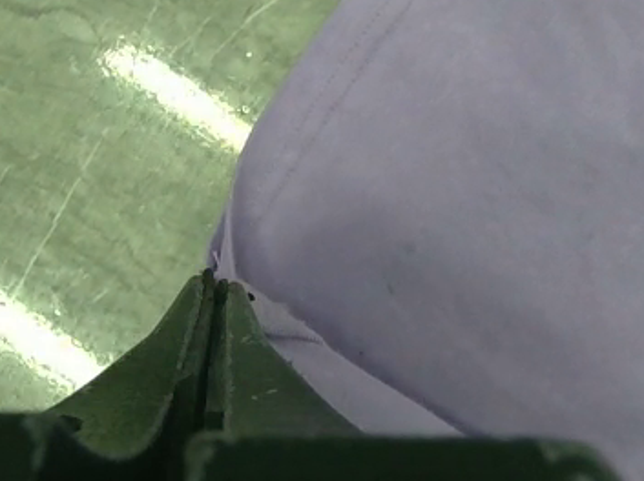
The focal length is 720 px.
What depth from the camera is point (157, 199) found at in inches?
9.07

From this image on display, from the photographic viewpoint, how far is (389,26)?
232 millimetres

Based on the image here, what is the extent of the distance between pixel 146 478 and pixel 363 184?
0.190m

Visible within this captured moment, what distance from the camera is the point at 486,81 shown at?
23.6 cm

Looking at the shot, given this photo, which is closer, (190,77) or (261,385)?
(261,385)

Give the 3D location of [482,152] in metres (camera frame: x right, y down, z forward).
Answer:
(0.052, -0.029, 0.237)

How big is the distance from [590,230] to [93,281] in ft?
0.536

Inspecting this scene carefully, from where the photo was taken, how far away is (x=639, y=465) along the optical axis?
249 mm

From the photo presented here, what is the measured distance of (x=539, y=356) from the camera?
243 millimetres

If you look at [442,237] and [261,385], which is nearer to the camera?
[261,385]

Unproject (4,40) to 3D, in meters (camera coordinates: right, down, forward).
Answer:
(-0.104, -0.066, 0.223)

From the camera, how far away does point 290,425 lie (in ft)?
0.260

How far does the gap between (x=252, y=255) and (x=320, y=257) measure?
0.022 meters

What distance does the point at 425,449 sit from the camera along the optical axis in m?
0.035

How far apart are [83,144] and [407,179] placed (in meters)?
0.107

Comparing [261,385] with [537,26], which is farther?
[537,26]

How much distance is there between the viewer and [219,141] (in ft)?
0.757

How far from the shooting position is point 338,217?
235 mm

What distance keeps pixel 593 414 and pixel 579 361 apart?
18 mm

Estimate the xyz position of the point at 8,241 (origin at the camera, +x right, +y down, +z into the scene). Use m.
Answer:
(-0.104, 0.000, 0.227)

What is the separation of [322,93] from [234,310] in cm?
12.4
